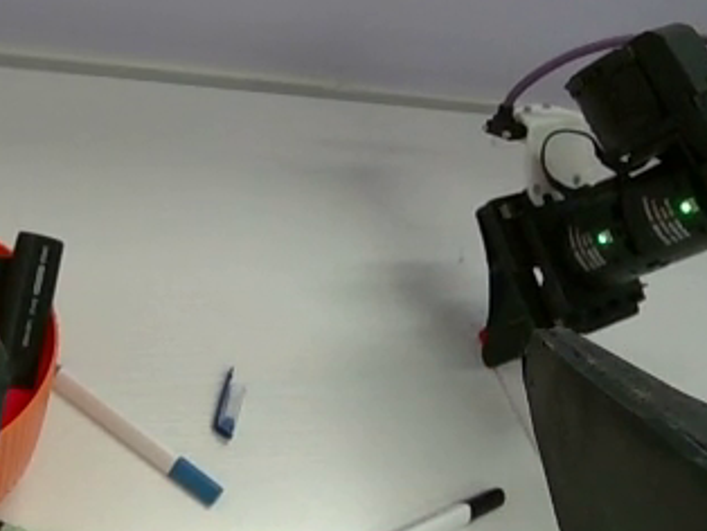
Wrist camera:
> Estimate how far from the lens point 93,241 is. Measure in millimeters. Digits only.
576
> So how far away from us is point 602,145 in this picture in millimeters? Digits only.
505
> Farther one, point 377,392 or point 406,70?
point 406,70
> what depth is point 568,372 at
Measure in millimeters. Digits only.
134
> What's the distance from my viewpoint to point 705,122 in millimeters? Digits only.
459
